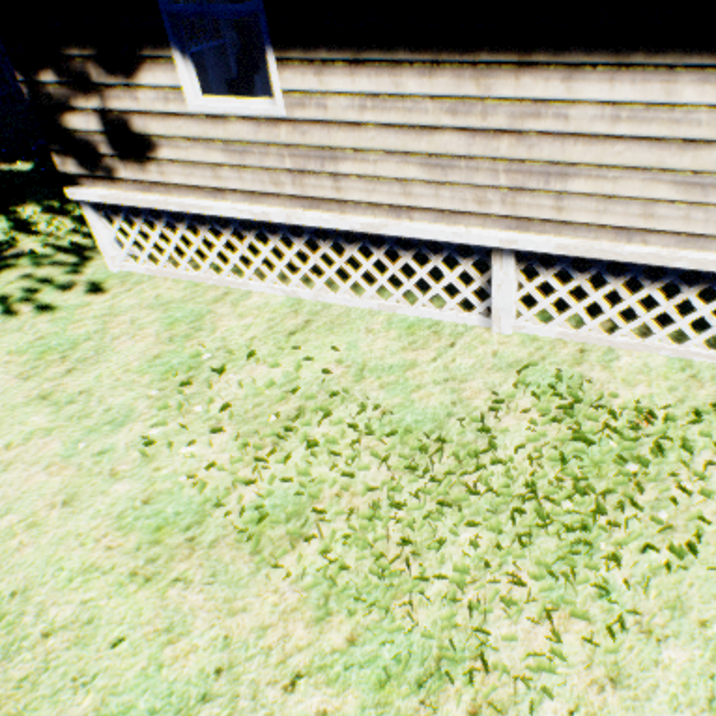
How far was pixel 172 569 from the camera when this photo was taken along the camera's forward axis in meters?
4.14

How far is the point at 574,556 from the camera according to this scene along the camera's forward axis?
371 cm

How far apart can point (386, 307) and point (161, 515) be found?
3.00 metres

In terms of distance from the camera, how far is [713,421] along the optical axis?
4445 millimetres

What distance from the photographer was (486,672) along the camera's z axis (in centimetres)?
322

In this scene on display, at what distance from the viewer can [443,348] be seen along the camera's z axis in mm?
5700

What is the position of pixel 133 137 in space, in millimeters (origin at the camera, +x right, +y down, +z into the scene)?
(-2214, -2220, 6418)

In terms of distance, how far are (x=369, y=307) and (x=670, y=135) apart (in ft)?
10.9

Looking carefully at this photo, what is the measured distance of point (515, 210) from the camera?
16.3ft

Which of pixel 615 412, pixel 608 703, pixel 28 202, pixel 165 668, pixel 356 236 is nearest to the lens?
pixel 608 703

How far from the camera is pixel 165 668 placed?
11.8 feet

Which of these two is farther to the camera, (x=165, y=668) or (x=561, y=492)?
(x=561, y=492)

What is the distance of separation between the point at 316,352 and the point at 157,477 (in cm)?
185

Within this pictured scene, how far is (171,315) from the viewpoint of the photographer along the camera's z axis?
6.86 m

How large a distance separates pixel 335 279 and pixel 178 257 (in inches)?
81.6

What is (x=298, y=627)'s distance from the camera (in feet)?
12.0

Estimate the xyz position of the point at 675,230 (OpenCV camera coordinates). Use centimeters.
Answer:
(250, -100, 444)

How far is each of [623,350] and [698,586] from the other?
2.43 metres

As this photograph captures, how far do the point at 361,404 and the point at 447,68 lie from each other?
2.76m

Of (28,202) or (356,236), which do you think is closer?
(356,236)

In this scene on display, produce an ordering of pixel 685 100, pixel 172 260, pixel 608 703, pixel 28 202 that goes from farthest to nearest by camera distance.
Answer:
pixel 28 202 > pixel 172 260 > pixel 685 100 > pixel 608 703

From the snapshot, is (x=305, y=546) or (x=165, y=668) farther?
(x=305, y=546)

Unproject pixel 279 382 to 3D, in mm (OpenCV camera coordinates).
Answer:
(-690, 227, 5625)
